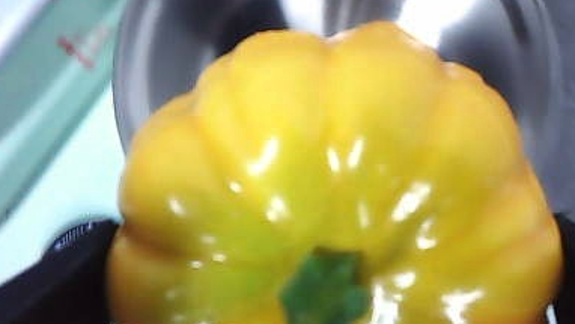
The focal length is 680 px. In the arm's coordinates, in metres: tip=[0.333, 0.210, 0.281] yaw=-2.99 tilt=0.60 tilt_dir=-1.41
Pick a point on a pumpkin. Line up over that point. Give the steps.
Pumpkin: pixel (334, 300)
Going straight down, the gripper lands at: (336, 240)
Gap right in the image ~ 0.000 m
Gap up in the image ~ -0.007 m
Image right, in the arm's axes = (cos(yaw), sin(yaw)) = (cos(-2.99), sin(-2.99)) = (-0.989, -0.151)
Image up, in the arm's axes = (-sin(yaw), cos(yaw)) = (0.151, -0.989)
Move = gap right * image right + gap up * image up = 0.000 * (-0.989, -0.151) + (-0.007) * (0.151, -0.989) = (-0.001, 0.007) m
New position = tip + move = (0.333, 0.210) + (-0.001, 0.007) = (0.332, 0.217) m
Distance to move = sqrt((-0.001)**2 + 0.007**2) = 0.007 m
Already lined up (within 0.02 m)? 0.007 < 0.02, so yes
